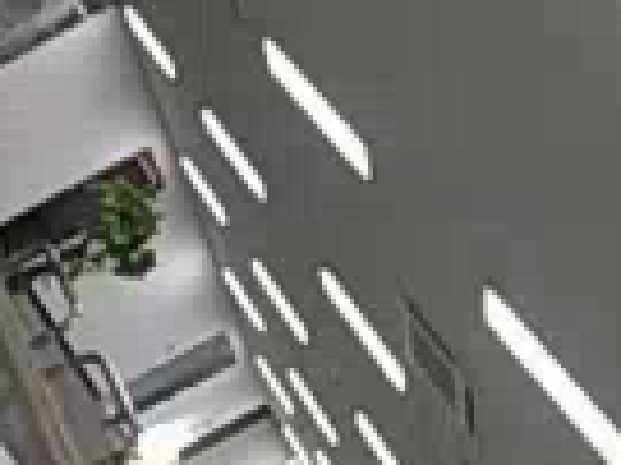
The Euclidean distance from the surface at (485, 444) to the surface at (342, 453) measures 2.07 m.
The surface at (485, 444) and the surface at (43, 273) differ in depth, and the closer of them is the surface at (485, 444).
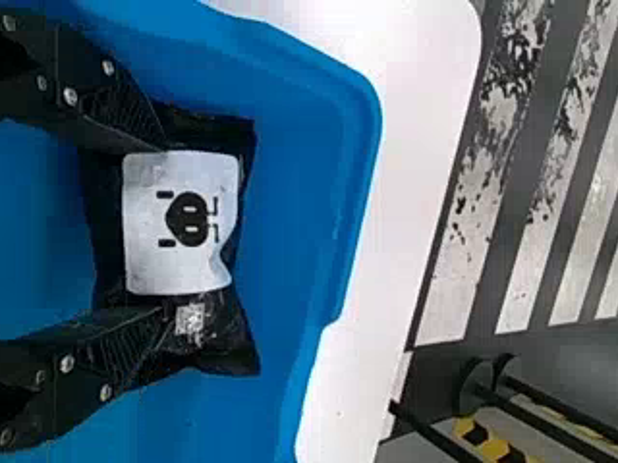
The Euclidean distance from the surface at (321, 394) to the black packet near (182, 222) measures 0.21 m.
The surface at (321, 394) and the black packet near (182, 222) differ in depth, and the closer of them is the black packet near (182, 222).
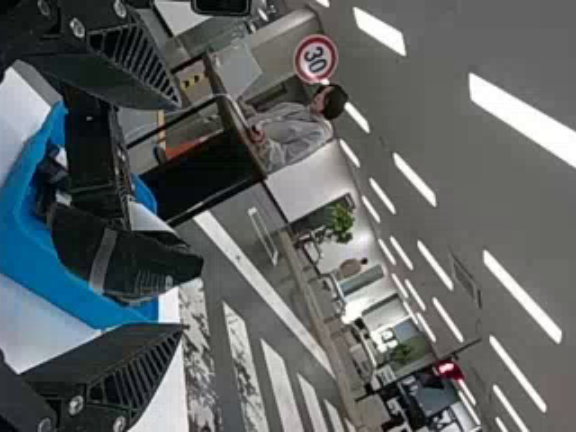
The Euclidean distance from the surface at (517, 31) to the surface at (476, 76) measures 0.56 m.
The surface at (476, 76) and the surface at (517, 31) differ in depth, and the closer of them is the surface at (517, 31).
